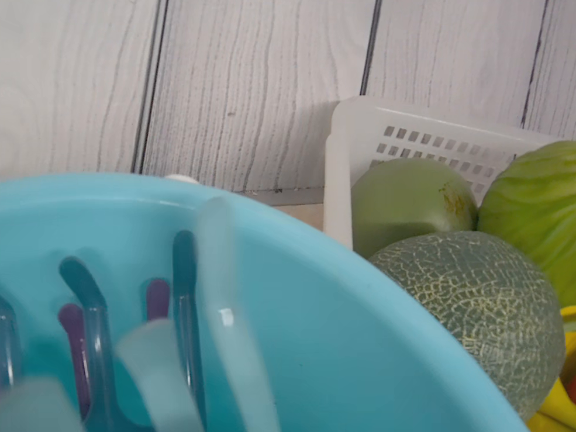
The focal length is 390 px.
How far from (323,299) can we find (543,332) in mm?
153

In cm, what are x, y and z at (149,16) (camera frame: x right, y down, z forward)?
(-9.7, -12.8, 27.7)

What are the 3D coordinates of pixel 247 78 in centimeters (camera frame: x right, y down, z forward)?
(-3.6, -10.3, 33.7)

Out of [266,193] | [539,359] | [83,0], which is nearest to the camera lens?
[539,359]

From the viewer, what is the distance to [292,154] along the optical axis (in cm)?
40.8

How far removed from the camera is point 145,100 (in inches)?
12.24

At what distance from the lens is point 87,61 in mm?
275

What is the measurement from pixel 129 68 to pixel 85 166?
90 mm

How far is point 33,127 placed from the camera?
0.285m

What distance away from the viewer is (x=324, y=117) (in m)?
0.395

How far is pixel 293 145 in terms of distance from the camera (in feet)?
1.320

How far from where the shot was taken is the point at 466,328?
21.6 cm

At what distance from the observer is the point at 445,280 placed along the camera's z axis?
0.229 m

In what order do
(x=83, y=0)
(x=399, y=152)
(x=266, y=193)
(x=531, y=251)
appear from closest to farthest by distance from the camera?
(x=83, y=0) → (x=531, y=251) → (x=399, y=152) → (x=266, y=193)

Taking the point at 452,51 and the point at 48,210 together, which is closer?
the point at 48,210

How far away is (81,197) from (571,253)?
0.909 ft

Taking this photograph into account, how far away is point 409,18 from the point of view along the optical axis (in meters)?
0.366

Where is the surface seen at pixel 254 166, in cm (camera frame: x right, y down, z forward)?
(-3.6, -4.4, 40.0)

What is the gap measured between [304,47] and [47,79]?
7.86 inches

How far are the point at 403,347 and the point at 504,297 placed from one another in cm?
12.9

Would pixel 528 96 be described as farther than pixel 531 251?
Yes

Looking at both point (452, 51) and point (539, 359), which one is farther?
point (452, 51)

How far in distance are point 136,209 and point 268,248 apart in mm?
45
